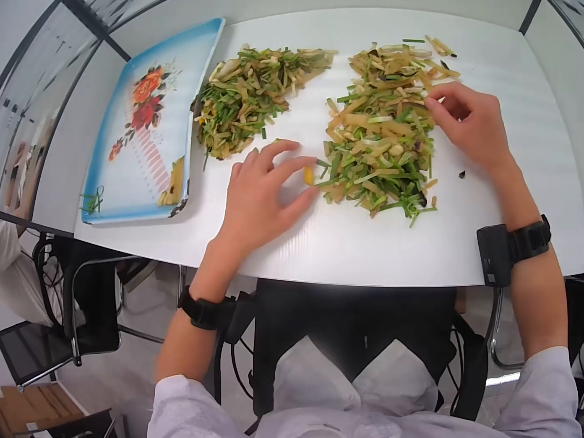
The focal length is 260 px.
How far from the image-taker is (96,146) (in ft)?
1.50

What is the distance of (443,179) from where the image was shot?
0.899 feet

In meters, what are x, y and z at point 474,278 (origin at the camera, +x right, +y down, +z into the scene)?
(0.220, 0.076, 0.251)

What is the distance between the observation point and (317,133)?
32.4 centimetres

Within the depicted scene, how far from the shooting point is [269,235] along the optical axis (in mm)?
286

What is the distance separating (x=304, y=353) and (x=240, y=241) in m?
0.27

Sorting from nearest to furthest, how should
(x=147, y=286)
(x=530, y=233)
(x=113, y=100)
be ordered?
(x=530, y=233)
(x=113, y=100)
(x=147, y=286)

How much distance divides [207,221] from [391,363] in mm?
386

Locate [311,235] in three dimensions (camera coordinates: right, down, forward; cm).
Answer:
(2.4, 1.9, 30.5)

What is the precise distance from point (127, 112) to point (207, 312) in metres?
0.48

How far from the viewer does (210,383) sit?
379 mm

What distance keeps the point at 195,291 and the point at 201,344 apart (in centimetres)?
6.8

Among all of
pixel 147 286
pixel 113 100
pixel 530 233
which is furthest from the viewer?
pixel 147 286

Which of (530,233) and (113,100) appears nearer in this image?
(530,233)

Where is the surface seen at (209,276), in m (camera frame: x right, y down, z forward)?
(-0.095, 0.066, 0.280)

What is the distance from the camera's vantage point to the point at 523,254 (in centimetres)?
19.2

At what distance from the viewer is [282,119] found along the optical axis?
34.8cm

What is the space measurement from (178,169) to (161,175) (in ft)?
0.13

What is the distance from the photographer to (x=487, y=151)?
210 millimetres

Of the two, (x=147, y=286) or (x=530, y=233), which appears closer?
(x=530, y=233)

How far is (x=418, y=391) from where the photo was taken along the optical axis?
13.89 inches

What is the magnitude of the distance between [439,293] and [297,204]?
1.137 feet
